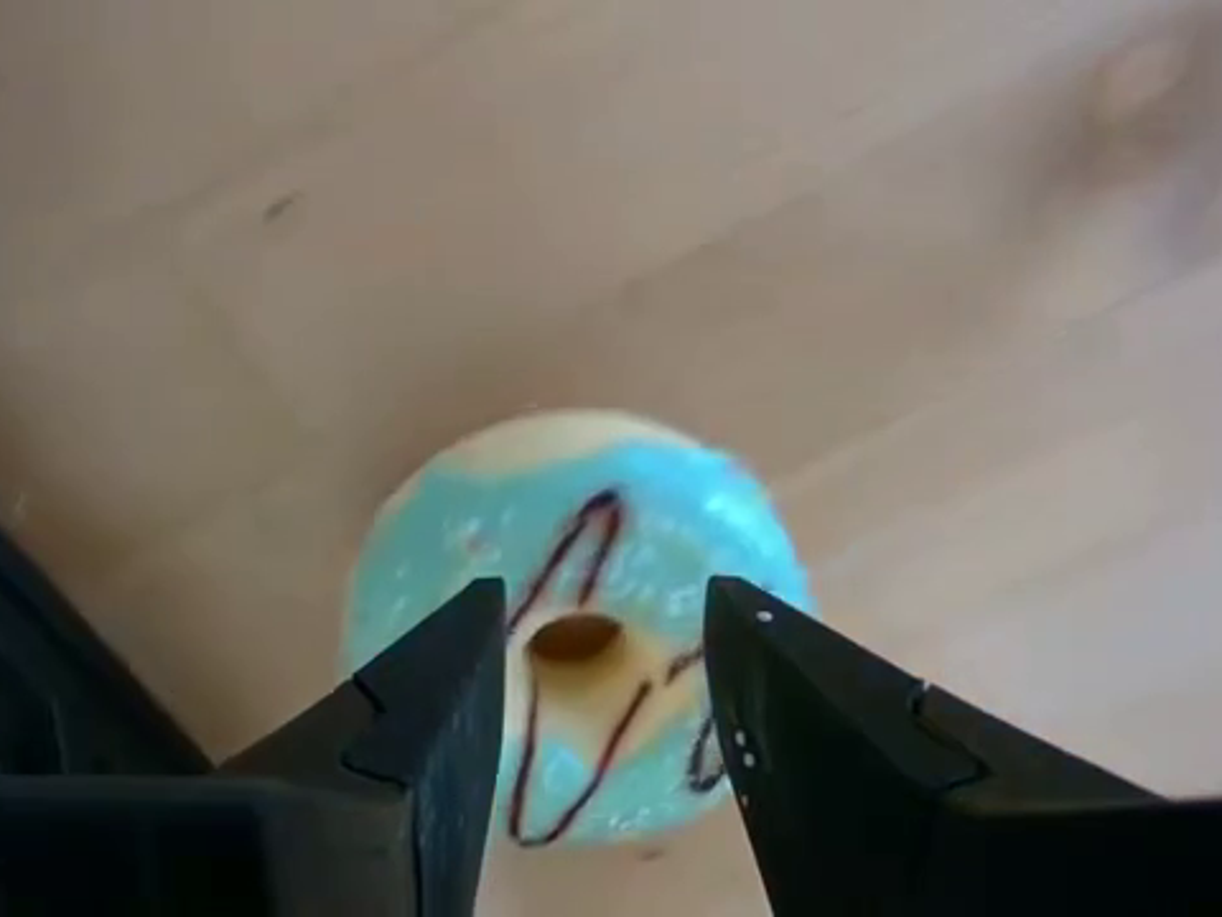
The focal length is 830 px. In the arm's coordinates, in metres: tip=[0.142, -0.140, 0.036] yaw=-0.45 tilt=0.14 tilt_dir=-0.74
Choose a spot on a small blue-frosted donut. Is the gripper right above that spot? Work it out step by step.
Small blue-frosted donut: at (579, 505)
Going straight down, the gripper lands at: (559, 559)
Gap right in the image ≈ 0.003 m
Gap up in the image ≈ 0.008 m
Image right, in the arm's axes = (cos(yaw), sin(yaw)) = (cos(-0.45), sin(-0.45)) = (0.900, -0.435)
Image up, in the arm's axes = (-sin(yaw), cos(yaw)) = (0.435, 0.900)
Move = gap right × image right + gap up × image up = 0.003 × (0.900, -0.435) + 0.008 × (0.435, 0.900) = (0.006, 0.006) m
New position = tip + move = (0.142, -0.140) + (0.006, 0.006) = (0.148, -0.134) m
Distance to move = √(0.006² + 0.006²) = 0.008 m
Lined up (within 0.02 m)? 0.008 < 0.02, so yes
